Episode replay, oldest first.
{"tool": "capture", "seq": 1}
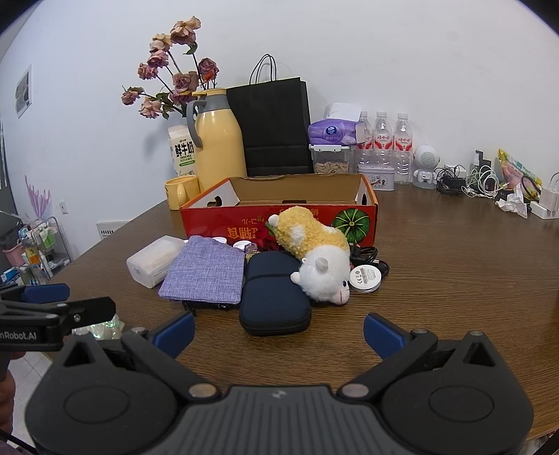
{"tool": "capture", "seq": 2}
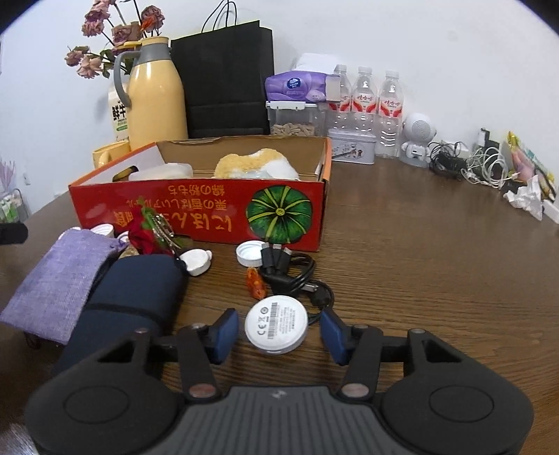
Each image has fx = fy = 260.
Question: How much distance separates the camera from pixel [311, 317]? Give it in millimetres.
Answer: around 178 mm

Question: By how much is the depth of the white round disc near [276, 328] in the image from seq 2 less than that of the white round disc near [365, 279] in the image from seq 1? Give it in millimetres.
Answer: 152 mm

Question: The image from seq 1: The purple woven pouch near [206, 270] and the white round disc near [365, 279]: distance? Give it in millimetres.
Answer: around 197 mm

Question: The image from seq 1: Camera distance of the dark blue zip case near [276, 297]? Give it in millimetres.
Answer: around 267 mm

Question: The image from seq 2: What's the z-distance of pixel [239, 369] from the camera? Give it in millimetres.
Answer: around 148 mm

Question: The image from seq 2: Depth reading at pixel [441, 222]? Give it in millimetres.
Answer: around 306 mm

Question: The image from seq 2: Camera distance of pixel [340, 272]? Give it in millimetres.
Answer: around 223 mm

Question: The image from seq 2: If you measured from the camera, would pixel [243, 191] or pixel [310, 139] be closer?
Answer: pixel [243, 191]

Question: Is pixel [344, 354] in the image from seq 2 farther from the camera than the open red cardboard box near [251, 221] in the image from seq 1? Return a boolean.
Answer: false

